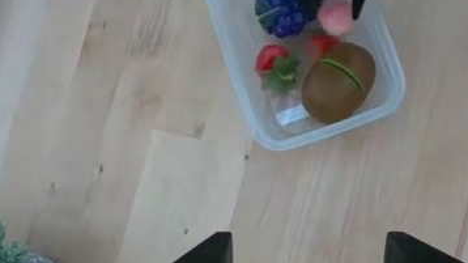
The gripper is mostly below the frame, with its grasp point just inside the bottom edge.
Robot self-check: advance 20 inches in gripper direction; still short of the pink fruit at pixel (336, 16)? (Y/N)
N
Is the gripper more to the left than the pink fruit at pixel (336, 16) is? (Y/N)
Y
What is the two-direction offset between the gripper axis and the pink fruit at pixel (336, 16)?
right 1.6 inches, up 2.5 inches
